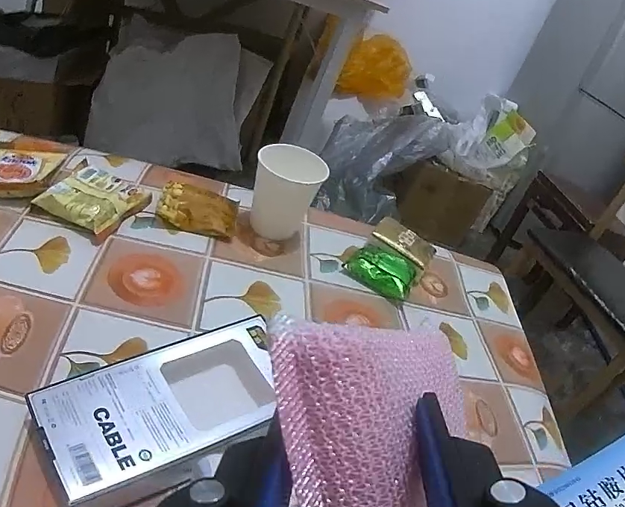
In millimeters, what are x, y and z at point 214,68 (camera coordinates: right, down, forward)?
(-319, -590, 1353)

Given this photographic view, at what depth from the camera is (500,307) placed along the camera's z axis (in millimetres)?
532

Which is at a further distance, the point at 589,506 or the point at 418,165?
the point at 418,165

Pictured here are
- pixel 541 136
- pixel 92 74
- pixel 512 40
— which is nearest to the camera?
pixel 92 74

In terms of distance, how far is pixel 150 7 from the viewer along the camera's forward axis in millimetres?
1667

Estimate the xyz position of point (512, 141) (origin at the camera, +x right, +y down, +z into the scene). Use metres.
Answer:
(0.807, -0.477, 1.716)

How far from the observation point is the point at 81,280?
1.151ft

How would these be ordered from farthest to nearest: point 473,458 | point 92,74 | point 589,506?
point 92,74, point 589,506, point 473,458

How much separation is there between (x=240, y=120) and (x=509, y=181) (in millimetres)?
1055

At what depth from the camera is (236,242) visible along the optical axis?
46.2 centimetres

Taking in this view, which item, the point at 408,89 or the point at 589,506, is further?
the point at 408,89

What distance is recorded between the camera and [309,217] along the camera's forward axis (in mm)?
546

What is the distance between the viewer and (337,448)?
0.10 meters

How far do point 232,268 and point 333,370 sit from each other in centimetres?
33.7

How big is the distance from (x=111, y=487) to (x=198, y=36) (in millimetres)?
1416

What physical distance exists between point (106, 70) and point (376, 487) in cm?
135.1

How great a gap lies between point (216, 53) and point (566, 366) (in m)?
1.51

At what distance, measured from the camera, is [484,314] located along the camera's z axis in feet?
1.67

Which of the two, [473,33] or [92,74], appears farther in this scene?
[473,33]

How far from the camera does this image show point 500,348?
18.26 inches

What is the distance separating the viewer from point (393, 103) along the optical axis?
1.75 metres

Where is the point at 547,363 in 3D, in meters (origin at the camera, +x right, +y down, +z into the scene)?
(0.739, 0.339, 1.278)

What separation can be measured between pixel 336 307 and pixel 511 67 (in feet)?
6.83
